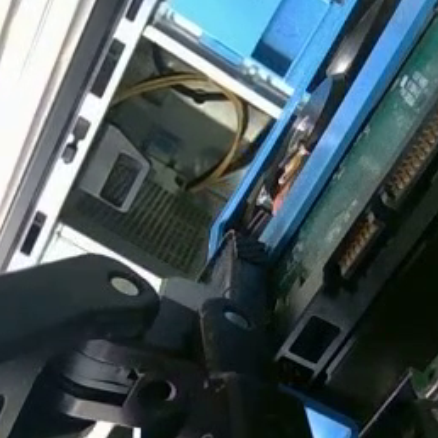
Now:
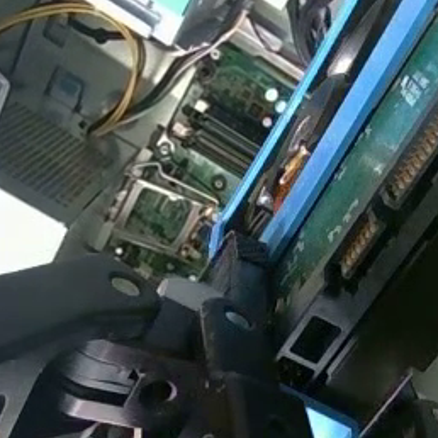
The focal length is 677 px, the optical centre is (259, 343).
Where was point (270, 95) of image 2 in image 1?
hidden
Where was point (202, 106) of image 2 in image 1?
hidden
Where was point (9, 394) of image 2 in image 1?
on the gripper
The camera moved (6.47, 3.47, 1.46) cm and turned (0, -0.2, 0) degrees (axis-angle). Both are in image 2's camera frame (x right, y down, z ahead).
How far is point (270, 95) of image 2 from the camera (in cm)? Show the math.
In image 1: hidden, so can't triangulate
Depth by eye ≈ 42.9 cm
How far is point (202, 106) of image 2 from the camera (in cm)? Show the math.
In image 1: hidden, so can't triangulate
Depth by eye ≈ 42.3 cm
